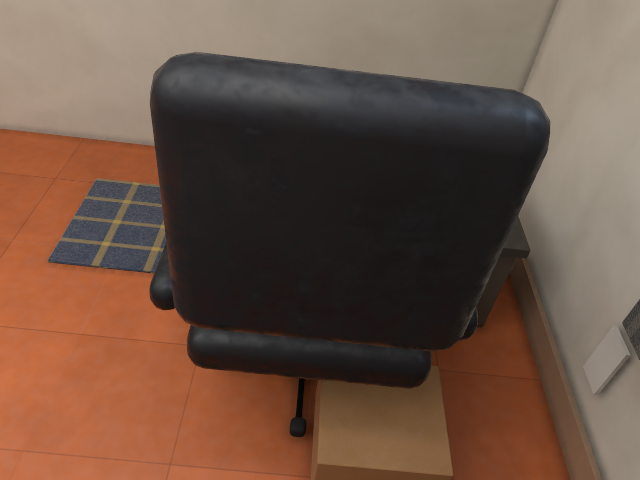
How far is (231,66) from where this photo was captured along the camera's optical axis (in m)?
0.729

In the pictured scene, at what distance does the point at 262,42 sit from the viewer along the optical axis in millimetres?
2358

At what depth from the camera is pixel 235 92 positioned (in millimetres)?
716

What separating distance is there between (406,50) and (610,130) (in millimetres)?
974

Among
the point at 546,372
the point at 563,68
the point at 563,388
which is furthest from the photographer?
the point at 563,68

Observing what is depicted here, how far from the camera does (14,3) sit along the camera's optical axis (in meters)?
2.293

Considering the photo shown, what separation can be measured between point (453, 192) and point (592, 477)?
4.003ft

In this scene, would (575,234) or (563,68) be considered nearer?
(575,234)

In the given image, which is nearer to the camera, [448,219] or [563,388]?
[448,219]

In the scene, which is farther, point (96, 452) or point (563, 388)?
point (563, 388)

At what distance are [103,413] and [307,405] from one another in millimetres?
634

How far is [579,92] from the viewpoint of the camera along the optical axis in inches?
75.84

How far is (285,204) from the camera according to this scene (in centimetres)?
81.7

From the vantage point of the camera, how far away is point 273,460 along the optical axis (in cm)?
161.0

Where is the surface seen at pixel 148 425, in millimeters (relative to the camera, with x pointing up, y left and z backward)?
(-567, 525, -1649)

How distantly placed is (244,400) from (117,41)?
166.9 cm

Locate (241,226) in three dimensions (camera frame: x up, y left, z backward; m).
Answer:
(0.021, 0.124, -0.851)

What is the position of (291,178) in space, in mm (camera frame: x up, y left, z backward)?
(89, 41, -784)

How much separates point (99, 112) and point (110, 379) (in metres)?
1.442

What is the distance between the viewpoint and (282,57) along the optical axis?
2.400m

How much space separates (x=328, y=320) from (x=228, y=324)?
0.190 m

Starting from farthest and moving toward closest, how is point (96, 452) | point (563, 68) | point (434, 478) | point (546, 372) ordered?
1. point (563, 68)
2. point (546, 372)
3. point (96, 452)
4. point (434, 478)

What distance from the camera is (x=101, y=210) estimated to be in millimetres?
2326
